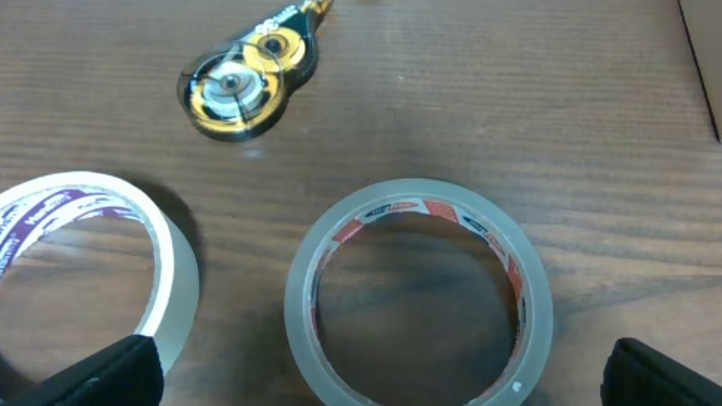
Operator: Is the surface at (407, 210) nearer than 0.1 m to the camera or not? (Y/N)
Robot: N
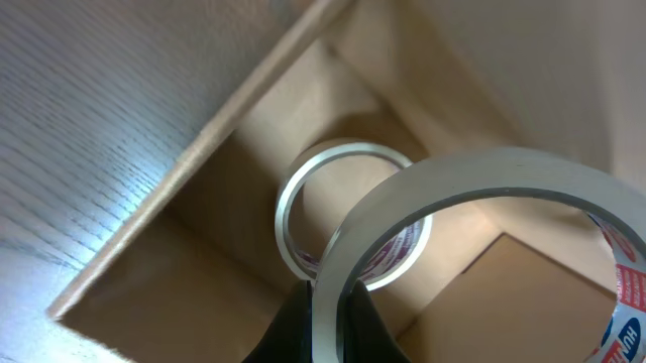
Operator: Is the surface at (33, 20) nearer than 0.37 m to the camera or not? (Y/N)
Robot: Y
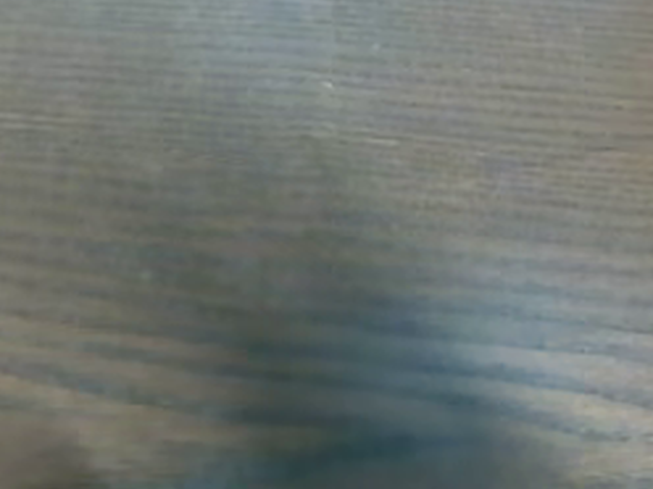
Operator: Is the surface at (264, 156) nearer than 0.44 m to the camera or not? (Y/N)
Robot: Y
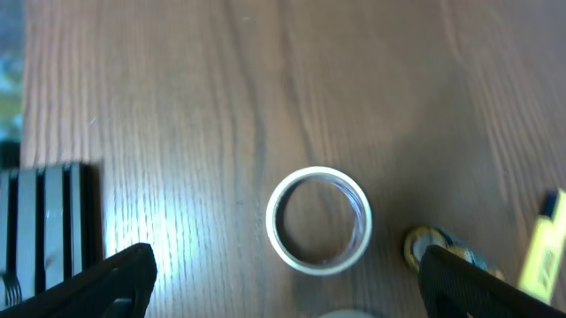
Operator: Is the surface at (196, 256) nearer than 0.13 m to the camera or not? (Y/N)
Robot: N
